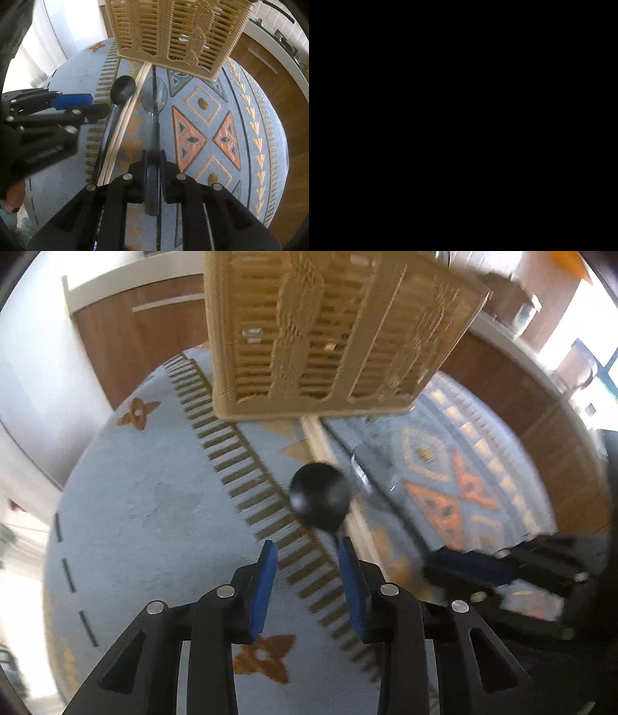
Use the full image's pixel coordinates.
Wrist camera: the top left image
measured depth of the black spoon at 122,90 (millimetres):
141
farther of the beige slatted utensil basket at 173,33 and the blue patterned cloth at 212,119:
blue patterned cloth
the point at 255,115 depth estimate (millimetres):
150
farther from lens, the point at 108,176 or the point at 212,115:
point at 212,115
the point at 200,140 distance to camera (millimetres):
137
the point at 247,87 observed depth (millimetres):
169
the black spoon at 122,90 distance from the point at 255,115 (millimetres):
218
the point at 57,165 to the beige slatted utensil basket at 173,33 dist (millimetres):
237
